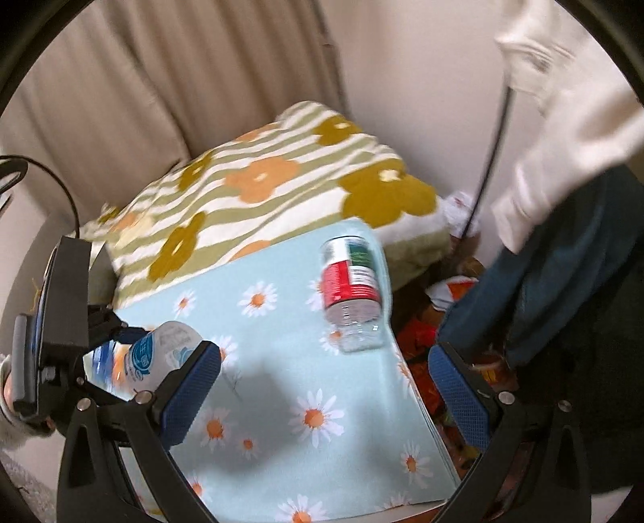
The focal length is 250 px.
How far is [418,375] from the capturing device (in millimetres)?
685

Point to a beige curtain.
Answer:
(161, 81)

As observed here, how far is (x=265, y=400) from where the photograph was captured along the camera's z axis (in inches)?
10.45

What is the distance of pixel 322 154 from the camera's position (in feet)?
2.787

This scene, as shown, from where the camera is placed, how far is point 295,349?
29.6cm

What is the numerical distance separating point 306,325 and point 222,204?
65.0 cm

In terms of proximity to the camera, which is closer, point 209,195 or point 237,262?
point 237,262

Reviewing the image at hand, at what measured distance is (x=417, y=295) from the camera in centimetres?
75.2

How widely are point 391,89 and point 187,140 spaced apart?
1.136m

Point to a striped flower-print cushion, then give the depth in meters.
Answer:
(262, 181), 0.854 meters

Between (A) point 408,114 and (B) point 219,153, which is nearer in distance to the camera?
(A) point 408,114

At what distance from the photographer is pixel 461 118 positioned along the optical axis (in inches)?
20.57

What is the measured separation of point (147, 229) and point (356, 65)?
1241 mm

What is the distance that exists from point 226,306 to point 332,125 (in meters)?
0.929

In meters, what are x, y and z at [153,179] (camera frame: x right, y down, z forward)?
(-1.067, -0.596, 1.202)

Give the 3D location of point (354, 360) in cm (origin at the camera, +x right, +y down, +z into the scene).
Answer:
(3.6, 10.0, 27.2)

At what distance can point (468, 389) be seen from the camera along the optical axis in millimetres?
73

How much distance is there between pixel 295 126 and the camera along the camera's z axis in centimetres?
107.4

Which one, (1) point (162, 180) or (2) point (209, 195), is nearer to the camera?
(2) point (209, 195)
